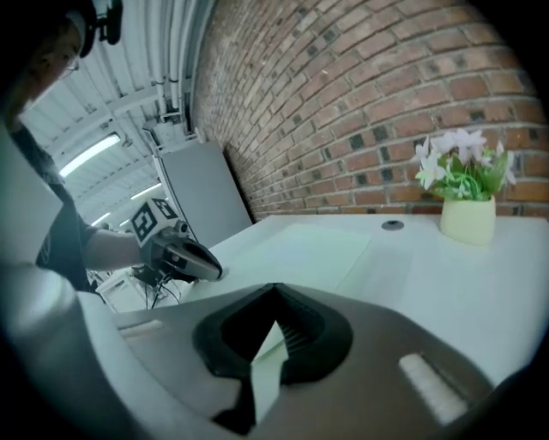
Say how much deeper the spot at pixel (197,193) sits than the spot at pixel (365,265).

about 28 inches

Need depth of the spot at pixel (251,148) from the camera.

about 30 inches

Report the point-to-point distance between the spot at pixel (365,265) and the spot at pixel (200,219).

about 41 inches

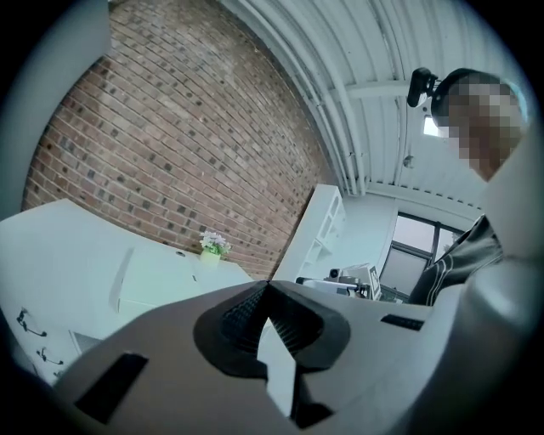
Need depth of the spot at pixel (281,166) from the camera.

about 45 inches

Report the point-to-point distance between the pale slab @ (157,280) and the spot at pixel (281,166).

about 47 inches

